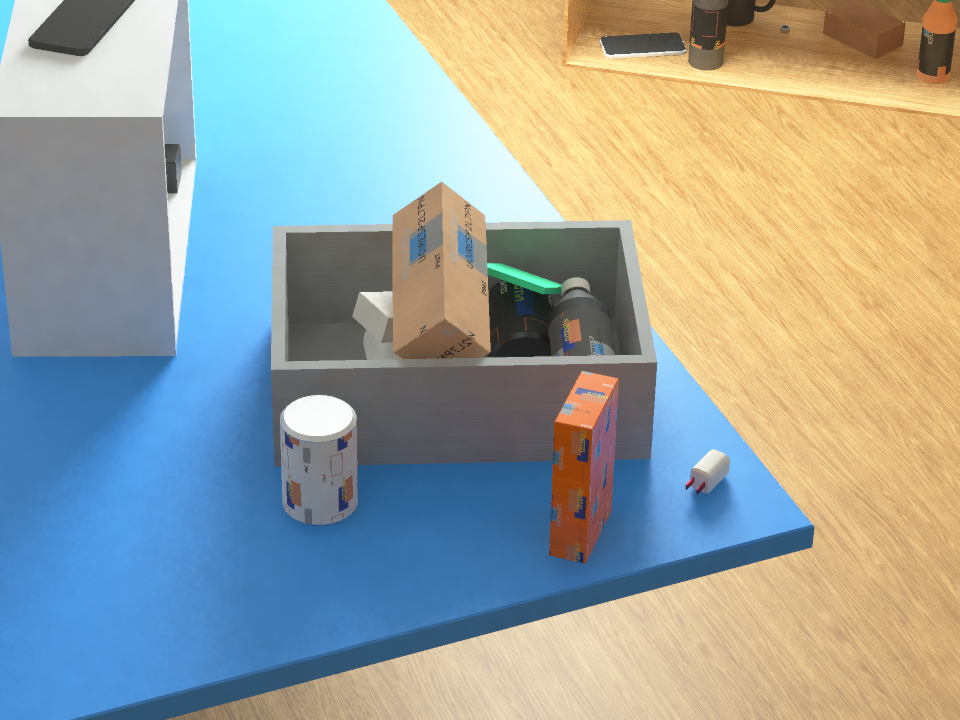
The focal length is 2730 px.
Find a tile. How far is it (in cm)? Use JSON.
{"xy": [523, 279], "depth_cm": 281.2}
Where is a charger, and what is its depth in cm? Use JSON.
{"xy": [709, 471], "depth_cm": 270.8}
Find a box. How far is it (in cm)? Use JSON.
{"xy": [440, 278], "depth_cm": 271.2}
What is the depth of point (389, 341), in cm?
276.1
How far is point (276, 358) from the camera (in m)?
2.691
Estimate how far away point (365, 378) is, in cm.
268.8
